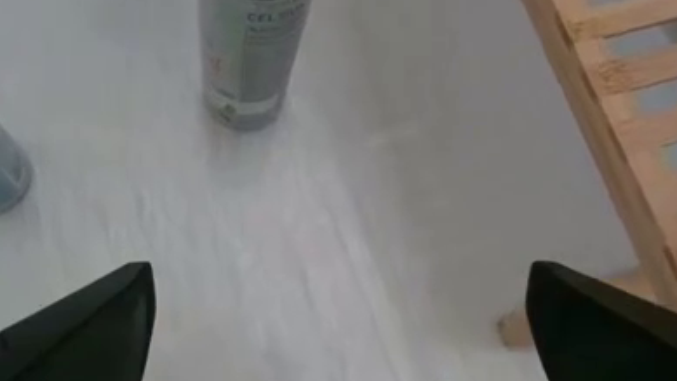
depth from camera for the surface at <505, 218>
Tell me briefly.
From the lens, the surface at <505, 218> is about 0.417 meters away.

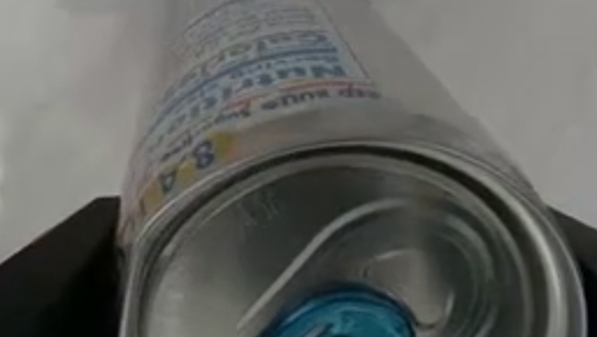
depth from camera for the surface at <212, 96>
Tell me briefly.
From the lens, the surface at <212, 96> is about 0.093 meters away.

